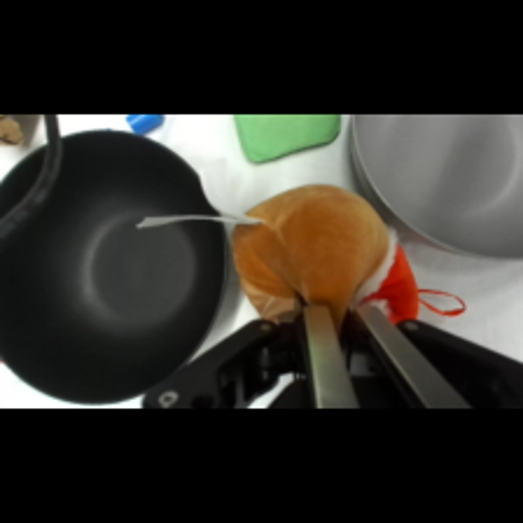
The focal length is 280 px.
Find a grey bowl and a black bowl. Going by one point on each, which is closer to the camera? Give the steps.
Grey bowl: at (449, 176), depth: about 21.3 cm
Black bowl: at (106, 262), depth: about 24.1 cm
Comparison: 21.3 < 24.1
Closer to the camera: grey bowl
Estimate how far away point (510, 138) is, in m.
0.21
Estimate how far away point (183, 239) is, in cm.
23.6
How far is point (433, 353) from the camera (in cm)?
9.8
